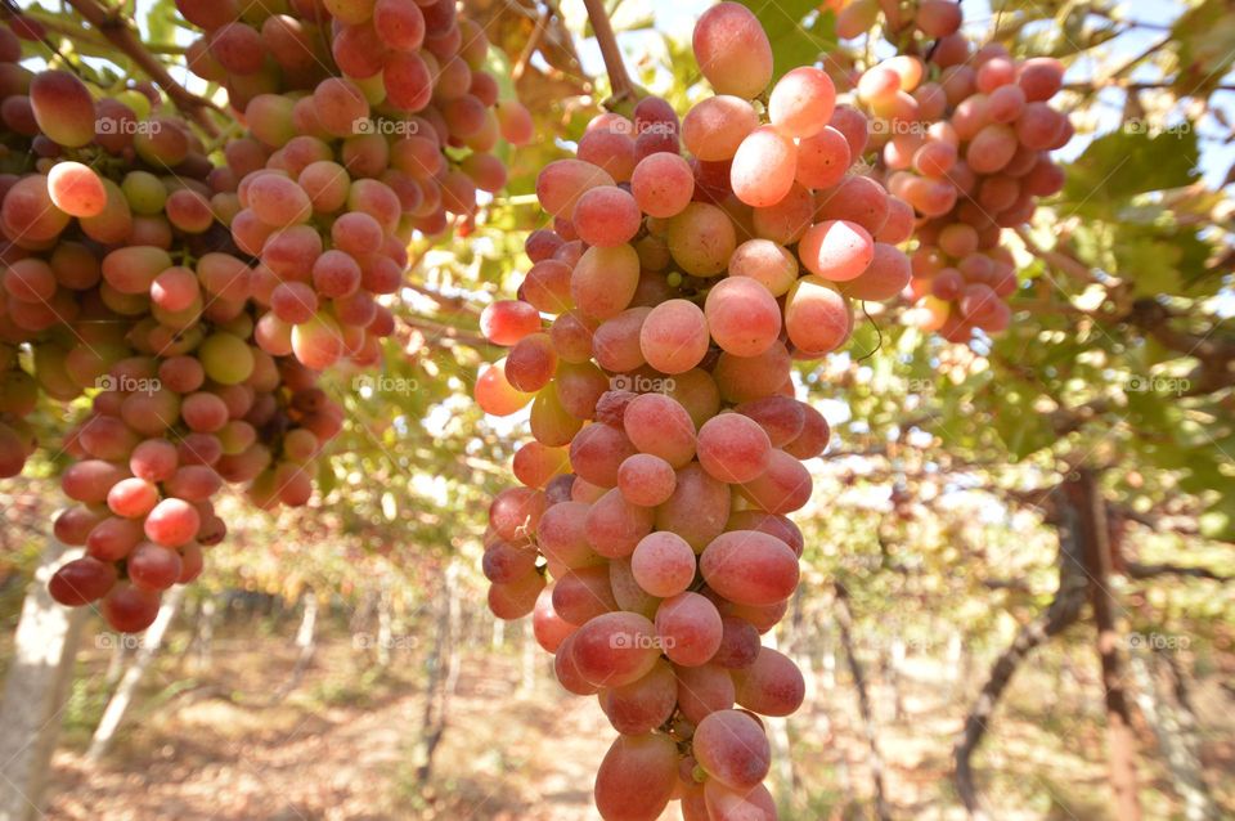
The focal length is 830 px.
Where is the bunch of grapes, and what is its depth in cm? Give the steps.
Location: (965, 170)
Edges: (960, 36), (965, 340)
Span in the image = sqrt((965 - 960)**2 + (340 - 36)**2) = 304 px
True span ~ 20.8 cm
Depth = focal length * true span / span in the image = 830 * 20.8 / 304 = 56.8 cm
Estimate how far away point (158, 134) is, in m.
0.470
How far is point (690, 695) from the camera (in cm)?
31.4
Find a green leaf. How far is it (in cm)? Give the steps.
Location: (1128, 169)
Edges: (1064, 191), (1195, 146)
Span in the image = sqrt((1195 - 1064)**2 + (191 - 146)**2) = 139 px
True span ~ 10.7 cm
Depth = focal length * true span / span in the image = 830 * 10.7 / 139 = 63.9 cm
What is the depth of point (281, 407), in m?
0.550
